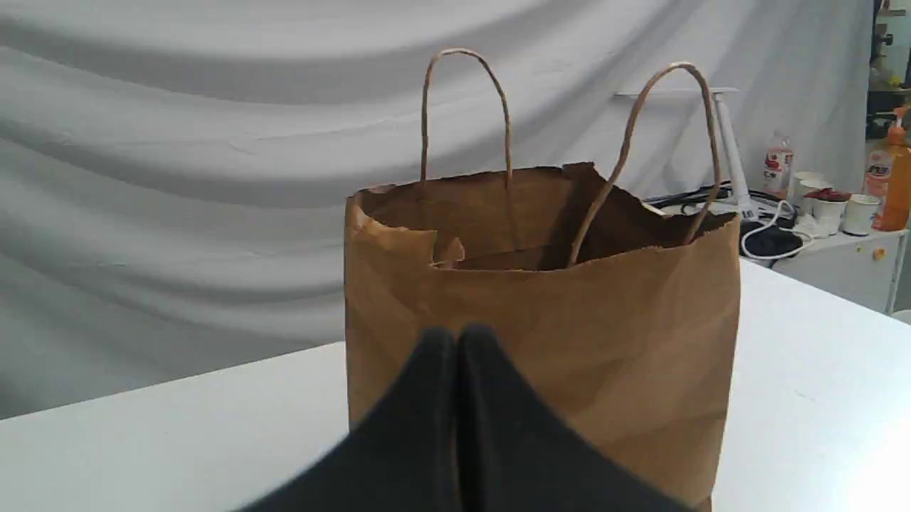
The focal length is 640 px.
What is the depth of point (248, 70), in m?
1.210
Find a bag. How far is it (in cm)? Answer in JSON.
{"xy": [569, 326], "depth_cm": 32.0}
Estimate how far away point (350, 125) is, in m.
1.312
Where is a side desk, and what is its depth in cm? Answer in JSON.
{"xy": [832, 249], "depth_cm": 158.6}
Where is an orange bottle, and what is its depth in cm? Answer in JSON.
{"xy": [889, 178], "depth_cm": 162.5}
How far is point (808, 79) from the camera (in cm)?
174.2
